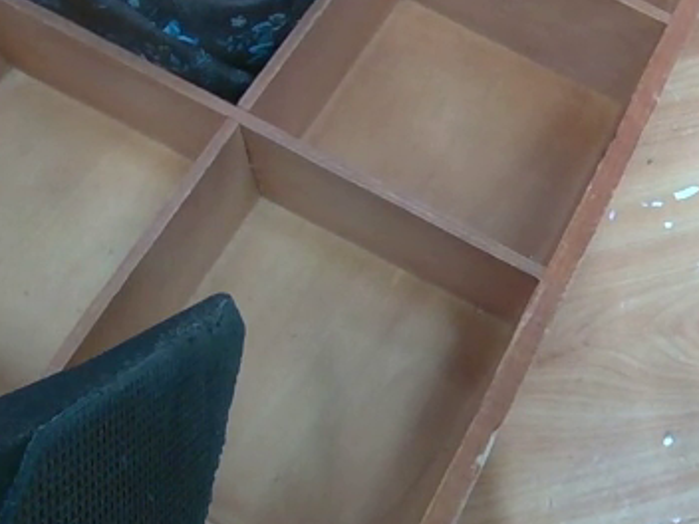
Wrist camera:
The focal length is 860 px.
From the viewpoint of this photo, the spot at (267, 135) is 21.1 cm away.
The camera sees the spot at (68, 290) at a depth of 24.6 cm.
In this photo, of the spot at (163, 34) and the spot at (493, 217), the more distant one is the spot at (493, 217).
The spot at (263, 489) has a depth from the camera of 23.0 cm.
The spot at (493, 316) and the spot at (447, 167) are 4.8 cm apart.
